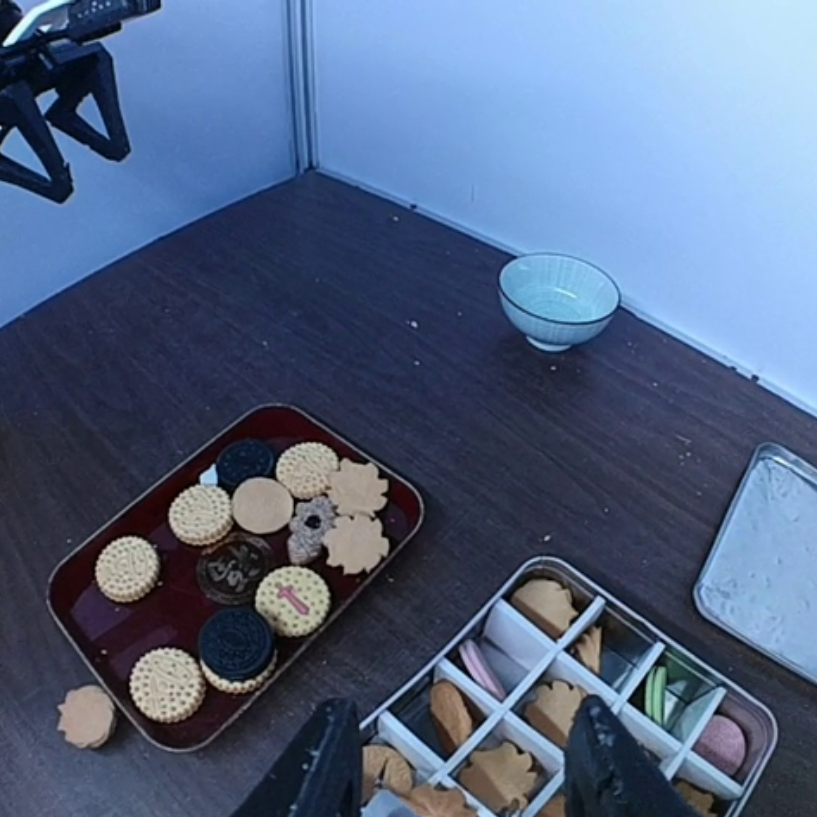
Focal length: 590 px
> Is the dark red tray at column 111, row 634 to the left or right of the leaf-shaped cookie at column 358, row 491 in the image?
left
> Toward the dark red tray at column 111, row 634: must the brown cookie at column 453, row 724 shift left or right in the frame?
left
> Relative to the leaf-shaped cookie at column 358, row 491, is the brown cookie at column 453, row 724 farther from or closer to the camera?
closer
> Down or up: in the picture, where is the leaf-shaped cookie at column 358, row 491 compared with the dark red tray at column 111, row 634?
up
